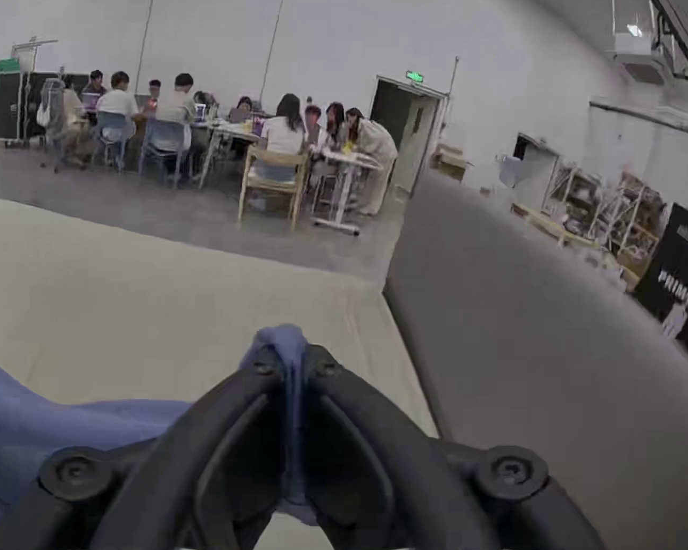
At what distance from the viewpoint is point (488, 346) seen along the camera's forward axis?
613mm

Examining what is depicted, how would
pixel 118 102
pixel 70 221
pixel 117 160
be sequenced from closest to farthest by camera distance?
1. pixel 70 221
2. pixel 118 102
3. pixel 117 160

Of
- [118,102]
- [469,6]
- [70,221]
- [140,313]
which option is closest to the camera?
[140,313]

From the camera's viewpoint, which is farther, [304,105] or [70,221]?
[304,105]

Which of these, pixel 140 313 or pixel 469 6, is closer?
pixel 140 313

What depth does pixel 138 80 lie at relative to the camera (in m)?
3.96

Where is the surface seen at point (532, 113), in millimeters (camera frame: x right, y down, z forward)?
(4731, -3577, 5762)

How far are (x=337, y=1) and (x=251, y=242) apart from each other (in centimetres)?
500.3

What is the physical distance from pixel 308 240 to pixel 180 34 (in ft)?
15.96

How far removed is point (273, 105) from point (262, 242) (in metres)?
3.75

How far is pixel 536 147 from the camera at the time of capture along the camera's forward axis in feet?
21.85

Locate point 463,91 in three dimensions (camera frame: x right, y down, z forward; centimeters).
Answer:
(266.6, -365.3, 528.2)

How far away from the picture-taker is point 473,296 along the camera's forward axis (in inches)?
27.32

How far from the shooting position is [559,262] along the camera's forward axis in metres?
0.47

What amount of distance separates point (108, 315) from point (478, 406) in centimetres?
93.5

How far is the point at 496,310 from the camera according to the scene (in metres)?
0.61

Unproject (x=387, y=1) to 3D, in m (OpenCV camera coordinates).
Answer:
(1.087, -5.042, 4.106)

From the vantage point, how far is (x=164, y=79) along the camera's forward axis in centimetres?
409.3

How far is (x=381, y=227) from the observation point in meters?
3.68

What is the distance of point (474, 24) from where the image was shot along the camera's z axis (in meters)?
4.54

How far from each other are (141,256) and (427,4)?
6.63 meters

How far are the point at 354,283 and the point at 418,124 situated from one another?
596.9cm

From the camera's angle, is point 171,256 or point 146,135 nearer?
point 171,256
